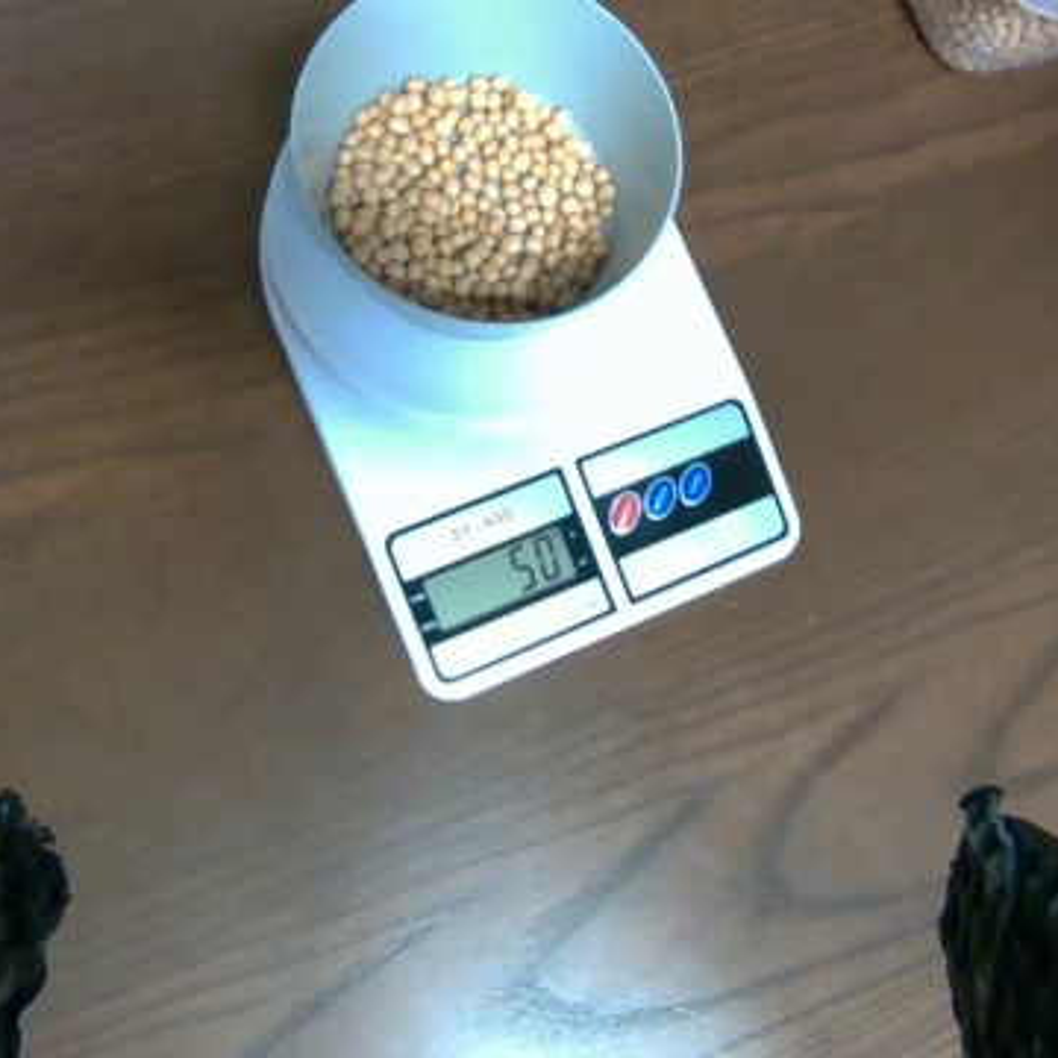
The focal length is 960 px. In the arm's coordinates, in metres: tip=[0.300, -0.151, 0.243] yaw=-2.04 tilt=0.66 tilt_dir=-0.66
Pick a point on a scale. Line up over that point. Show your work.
Scale: at (551, 454)
Going straight down, the gripper lands at: (402, 756)
Error right in the picture ~ 0.048 m
Error up in the picture ~ 0.106 m
Picture right, in the arm's axes = (cos(yaw), sin(yaw)) = (cos(-2.04), sin(-2.04)) = (-0.452, -0.892)
Picture up, in the arm's axes = (-sin(yaw), cos(yaw)) = (0.892, -0.452)
Move = error right * picture right + error up * picture up = 0.048 * (-0.452, -0.892) + 0.106 * (0.892, -0.452) = (0.073, -0.091) m
New position = tip + move = (0.300, -0.151) + (0.073, -0.091) = (0.373, -0.242) m
Length of the move = sqrt(0.073**2 + (-0.091)**2) = 0.117 m
Lined up before moving (within 0.02 m)? 0.117 >= 0.02, so no
